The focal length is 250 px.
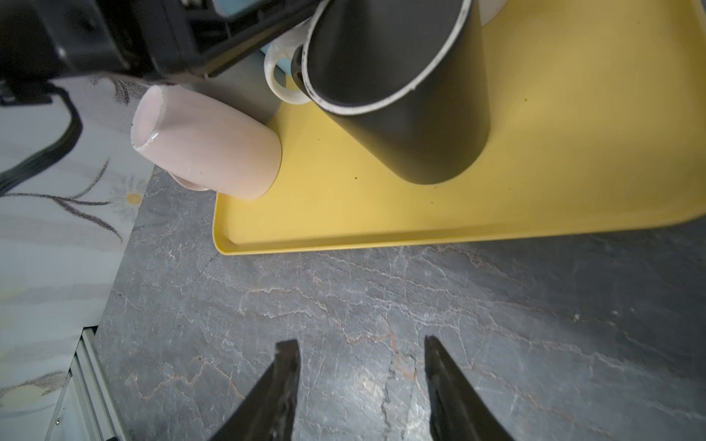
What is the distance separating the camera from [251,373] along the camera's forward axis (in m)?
0.24

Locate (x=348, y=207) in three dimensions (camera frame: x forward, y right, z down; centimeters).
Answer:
(21.2, -1.1, -0.3)

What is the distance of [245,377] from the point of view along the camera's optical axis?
243 millimetres

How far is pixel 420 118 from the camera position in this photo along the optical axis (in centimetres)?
10.7

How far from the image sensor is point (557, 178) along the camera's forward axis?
14.5cm

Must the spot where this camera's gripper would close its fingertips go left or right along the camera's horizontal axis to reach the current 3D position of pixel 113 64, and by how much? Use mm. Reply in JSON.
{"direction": "left", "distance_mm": 76}

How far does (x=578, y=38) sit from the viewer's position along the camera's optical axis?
0.496 feet

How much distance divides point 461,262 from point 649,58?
0.468ft

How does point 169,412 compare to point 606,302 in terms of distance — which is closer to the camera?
point 606,302

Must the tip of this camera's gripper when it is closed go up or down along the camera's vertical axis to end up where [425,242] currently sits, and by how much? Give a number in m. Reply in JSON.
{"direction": "up", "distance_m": 0.032}

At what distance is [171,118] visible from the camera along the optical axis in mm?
189

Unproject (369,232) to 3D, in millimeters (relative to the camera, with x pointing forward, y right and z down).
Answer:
(198, 7, 15)

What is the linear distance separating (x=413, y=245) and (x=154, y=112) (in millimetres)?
219

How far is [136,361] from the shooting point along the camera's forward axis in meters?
0.35

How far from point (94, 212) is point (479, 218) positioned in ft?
1.92

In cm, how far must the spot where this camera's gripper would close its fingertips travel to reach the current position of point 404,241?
8.8

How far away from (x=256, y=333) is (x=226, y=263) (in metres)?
0.09

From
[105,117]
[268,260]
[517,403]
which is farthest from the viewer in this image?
[105,117]

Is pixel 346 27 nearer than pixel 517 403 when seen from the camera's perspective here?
Yes

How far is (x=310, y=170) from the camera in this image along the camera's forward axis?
0.24 metres

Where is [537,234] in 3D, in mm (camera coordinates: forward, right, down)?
(140, 99, 12)

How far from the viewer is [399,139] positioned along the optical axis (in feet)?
0.39

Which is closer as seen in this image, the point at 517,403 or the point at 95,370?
the point at 517,403

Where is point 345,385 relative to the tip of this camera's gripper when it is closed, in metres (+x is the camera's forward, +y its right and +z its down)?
(0.096, -0.011, 0.074)

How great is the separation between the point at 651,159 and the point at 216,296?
369mm

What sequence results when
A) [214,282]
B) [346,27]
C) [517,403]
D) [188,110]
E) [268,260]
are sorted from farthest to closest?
[214,282] → [268,260] → [188,110] → [517,403] → [346,27]

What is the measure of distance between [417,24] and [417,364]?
0.589 feet
